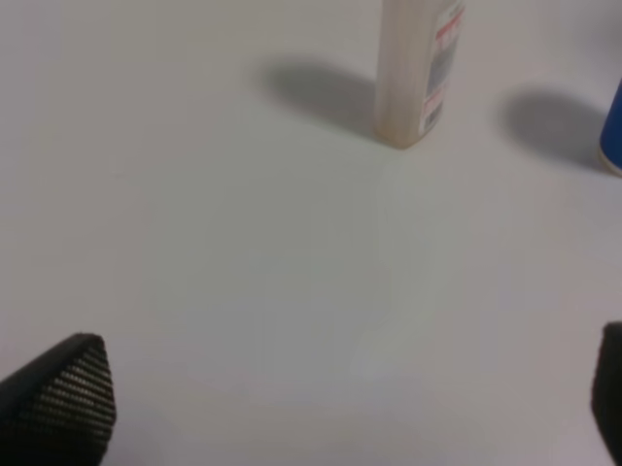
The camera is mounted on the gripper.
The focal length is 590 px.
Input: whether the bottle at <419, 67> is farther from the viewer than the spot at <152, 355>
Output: Yes
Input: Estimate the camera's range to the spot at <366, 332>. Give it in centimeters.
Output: 34.8cm
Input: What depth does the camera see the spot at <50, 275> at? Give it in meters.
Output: 0.368m
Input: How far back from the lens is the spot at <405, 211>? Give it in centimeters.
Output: 40.9cm
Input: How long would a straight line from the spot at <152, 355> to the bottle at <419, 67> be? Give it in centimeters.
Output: 24.7cm
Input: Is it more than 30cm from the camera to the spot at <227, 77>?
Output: Yes
